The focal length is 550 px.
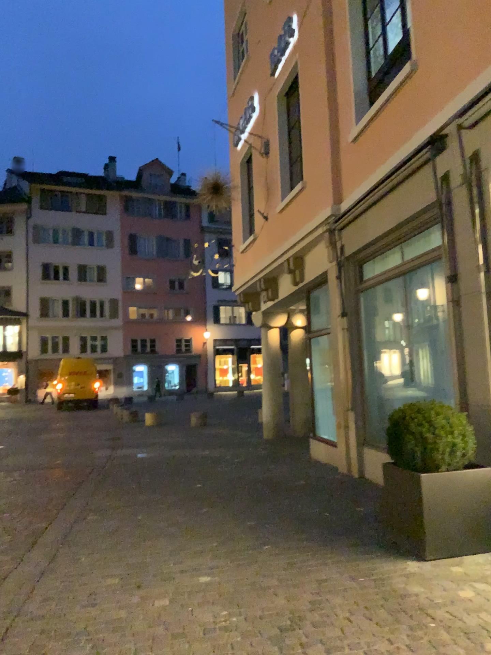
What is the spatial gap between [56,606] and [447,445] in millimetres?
2815

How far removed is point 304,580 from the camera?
3.47 metres

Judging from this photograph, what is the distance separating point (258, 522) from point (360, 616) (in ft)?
6.84

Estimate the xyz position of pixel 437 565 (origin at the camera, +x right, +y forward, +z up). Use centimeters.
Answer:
(127, 358, -161)

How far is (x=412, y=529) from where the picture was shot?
12.7 feet

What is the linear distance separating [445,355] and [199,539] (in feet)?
8.59

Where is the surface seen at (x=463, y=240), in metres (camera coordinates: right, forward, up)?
(1.81, 4.53, 0.66)

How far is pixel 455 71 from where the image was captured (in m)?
4.44

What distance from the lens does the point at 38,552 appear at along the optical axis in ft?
14.3

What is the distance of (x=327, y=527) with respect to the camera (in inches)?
182

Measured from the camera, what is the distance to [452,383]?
468 cm

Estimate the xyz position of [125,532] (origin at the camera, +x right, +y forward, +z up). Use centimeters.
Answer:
(-105, 482, -187)

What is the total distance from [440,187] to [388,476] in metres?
2.46

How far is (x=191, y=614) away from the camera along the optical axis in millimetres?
3062

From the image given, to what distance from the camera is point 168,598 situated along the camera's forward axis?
3.31 m

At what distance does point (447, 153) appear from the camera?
179 inches
